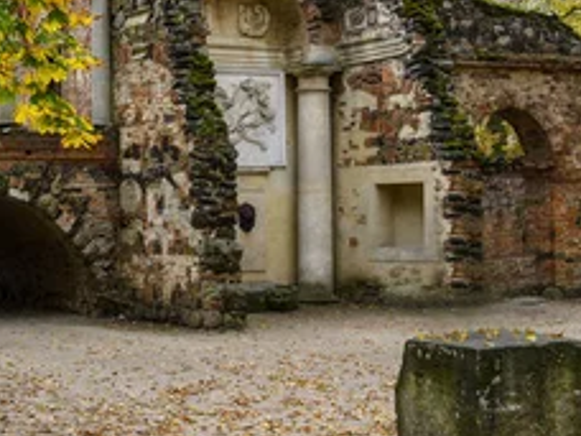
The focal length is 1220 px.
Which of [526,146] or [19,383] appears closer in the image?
[19,383]

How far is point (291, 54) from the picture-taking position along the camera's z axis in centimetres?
1819

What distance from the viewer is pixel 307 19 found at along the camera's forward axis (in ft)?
58.6

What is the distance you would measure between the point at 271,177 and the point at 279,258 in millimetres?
1195

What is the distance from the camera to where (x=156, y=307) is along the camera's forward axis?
15146 millimetres

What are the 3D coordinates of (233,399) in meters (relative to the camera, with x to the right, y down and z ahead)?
(-0.47, 1.44, 9.95)

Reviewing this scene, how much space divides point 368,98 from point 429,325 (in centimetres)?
384

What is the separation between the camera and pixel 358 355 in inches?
500

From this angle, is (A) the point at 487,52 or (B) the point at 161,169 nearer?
(B) the point at 161,169

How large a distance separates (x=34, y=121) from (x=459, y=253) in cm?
906

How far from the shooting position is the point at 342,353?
12.9 m

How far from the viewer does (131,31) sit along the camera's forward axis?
15881 millimetres

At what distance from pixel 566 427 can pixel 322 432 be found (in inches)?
119

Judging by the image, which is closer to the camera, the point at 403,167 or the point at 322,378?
the point at 322,378

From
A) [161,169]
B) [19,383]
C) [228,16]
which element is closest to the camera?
[19,383]

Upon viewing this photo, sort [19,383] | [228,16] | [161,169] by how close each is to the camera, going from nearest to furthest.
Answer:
1. [19,383]
2. [161,169]
3. [228,16]

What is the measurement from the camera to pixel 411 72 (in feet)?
55.4

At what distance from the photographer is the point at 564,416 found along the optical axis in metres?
5.81

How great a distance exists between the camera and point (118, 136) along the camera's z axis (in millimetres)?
15923

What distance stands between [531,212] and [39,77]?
1264 cm

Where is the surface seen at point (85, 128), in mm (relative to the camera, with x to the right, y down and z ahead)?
(-1535, -664, 9077)

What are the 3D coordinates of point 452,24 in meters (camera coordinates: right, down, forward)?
(2.39, -2.90, 18.58)

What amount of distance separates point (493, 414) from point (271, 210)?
41.3 ft
